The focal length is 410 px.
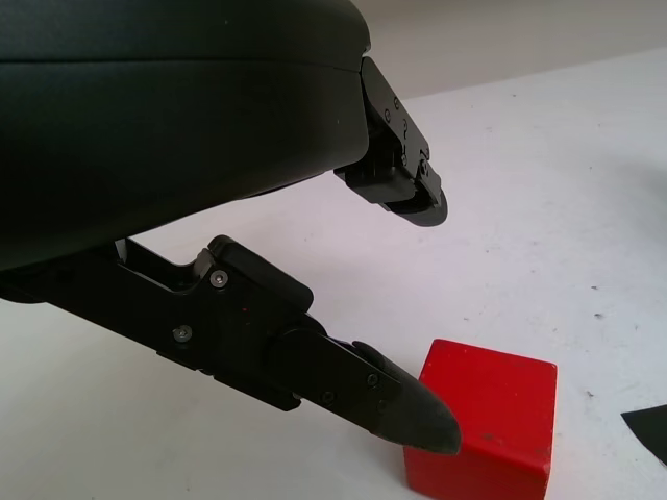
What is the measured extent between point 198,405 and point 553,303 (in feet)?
0.684

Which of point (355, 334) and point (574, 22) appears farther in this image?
point (574, 22)

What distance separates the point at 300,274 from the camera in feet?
0.980

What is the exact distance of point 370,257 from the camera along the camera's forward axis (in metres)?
0.298

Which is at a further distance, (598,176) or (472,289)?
(598,176)

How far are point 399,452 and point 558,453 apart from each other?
6.5cm

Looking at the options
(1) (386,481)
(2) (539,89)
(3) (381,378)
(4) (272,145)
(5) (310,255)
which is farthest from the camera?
(2) (539,89)

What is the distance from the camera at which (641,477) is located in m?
0.158

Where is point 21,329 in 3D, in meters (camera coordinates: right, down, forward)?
(-0.236, 0.063, 0.307)

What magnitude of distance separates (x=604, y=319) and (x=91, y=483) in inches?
10.93

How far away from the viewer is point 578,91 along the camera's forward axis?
19.48 inches

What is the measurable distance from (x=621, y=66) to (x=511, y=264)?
455mm

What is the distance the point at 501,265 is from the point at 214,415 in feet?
0.649

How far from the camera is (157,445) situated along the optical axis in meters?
0.208

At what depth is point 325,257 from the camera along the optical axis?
1.014ft

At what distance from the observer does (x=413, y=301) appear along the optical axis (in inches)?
10.03

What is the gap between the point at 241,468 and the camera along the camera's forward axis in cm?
19.0

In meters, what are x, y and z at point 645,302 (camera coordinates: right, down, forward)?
(0.172, 0.031, 0.223)

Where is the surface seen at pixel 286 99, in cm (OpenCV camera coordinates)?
(-0.7, -2.3, 6.4)

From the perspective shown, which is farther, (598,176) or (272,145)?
(598,176)

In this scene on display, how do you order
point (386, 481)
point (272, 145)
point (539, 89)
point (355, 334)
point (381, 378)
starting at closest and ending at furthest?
1. point (272, 145)
2. point (381, 378)
3. point (386, 481)
4. point (355, 334)
5. point (539, 89)

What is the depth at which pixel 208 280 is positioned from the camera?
0.084m

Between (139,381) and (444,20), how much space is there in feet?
1.680
